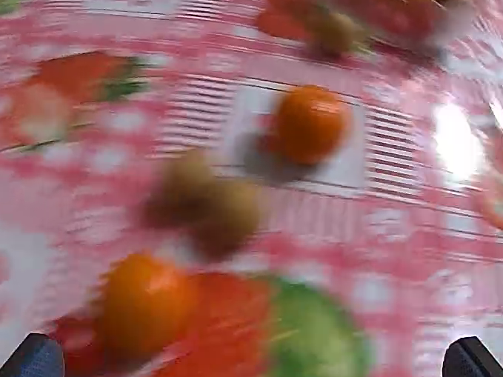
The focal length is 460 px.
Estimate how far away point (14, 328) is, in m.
0.16
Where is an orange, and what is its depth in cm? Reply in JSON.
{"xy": [310, 126], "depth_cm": 20.0}
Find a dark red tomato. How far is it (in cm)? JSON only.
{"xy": [75, 333], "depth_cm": 16.2}
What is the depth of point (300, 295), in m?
0.18
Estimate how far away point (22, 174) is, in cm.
20.4
